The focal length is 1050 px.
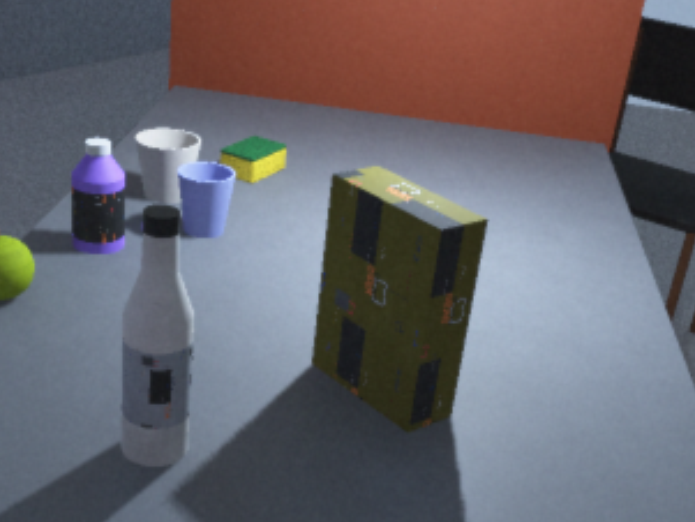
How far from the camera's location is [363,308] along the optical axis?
3.384 feet

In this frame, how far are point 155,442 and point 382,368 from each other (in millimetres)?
239

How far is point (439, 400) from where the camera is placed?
102.8 centimetres

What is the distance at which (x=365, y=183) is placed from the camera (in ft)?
3.330

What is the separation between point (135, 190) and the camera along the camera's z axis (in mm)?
1517

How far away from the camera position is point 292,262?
135.1 centimetres

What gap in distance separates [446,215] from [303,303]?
13.09 inches

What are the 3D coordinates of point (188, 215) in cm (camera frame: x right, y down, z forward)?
(-20.9, -5.8, 137.9)

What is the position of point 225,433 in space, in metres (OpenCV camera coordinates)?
(-0.116, 0.162, 0.981)

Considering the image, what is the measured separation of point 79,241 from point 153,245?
48.8 cm

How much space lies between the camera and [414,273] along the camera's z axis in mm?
965

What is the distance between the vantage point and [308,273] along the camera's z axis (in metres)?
1.325

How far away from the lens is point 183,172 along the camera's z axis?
139.1 cm

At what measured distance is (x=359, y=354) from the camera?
1051 mm

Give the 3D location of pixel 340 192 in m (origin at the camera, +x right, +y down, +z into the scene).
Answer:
(-0.007, -0.065, 1.026)
